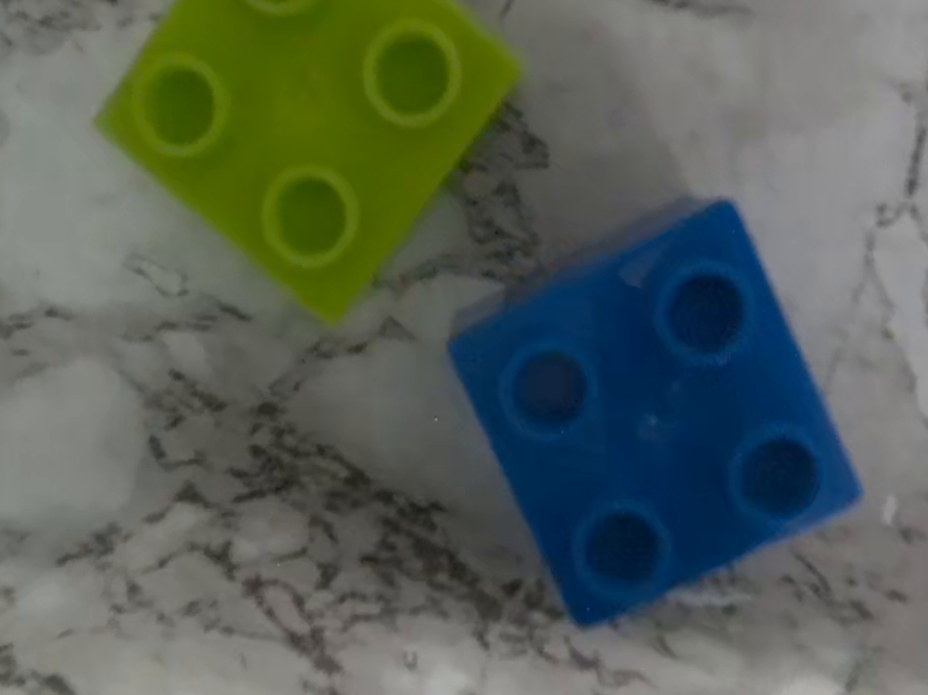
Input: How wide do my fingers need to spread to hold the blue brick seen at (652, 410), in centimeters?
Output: Just about 3.1 centimeters.
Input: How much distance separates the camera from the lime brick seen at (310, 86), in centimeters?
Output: It's 9.3 centimeters away.
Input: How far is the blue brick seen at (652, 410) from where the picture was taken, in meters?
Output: 0.093 meters.
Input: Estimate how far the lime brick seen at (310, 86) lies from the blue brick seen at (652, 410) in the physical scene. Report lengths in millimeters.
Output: Best guess: 45 millimeters.
